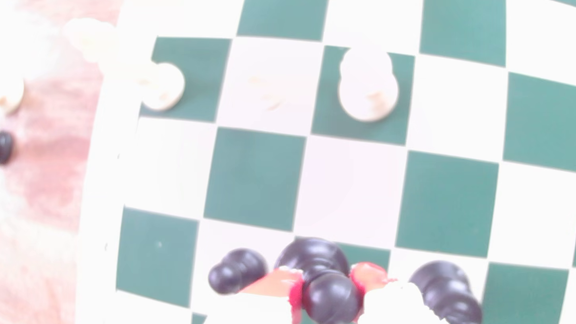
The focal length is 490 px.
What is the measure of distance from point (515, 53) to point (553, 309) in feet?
0.34

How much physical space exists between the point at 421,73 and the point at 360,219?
2.39 inches

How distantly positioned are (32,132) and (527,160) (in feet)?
0.73

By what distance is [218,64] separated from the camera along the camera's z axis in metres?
0.20

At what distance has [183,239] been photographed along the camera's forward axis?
191 mm

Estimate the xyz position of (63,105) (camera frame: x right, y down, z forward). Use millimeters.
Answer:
(-108, -28, 211)

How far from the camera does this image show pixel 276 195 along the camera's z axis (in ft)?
0.61

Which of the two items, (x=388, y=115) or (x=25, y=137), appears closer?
(x=388, y=115)

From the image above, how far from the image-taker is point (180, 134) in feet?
0.64

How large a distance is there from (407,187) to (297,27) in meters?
0.08

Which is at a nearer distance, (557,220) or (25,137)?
(557,220)

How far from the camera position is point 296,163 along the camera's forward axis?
18.6cm

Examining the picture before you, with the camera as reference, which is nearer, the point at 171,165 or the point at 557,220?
the point at 557,220

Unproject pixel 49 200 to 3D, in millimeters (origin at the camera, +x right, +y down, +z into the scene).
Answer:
(-114, 17, 207)

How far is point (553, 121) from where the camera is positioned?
16.9 cm

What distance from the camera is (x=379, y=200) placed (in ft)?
0.58

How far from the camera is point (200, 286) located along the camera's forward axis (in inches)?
7.37

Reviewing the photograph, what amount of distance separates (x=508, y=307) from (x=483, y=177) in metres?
0.05

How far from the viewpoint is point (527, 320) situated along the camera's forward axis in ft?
0.53

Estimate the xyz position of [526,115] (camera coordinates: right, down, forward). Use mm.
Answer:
(93, -19, 171)

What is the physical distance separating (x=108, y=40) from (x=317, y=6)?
0.09 meters
